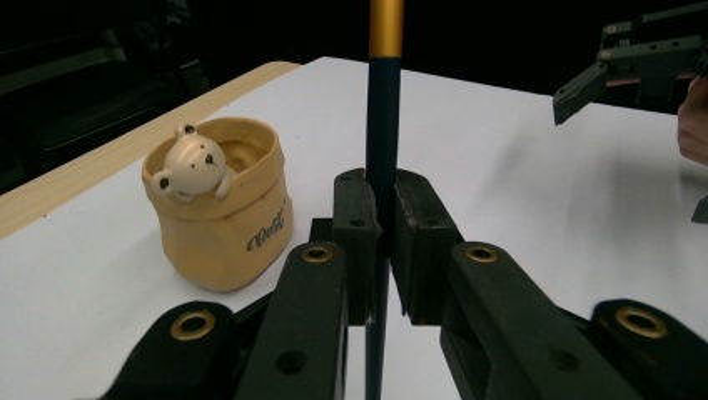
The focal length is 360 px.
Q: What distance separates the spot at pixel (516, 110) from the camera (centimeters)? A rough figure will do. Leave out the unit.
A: 39
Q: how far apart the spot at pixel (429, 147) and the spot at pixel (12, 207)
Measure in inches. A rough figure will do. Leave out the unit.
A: 15
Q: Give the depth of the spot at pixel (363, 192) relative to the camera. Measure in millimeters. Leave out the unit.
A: 87
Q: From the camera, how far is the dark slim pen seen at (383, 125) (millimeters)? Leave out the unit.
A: 84
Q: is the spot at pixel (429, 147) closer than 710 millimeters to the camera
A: yes
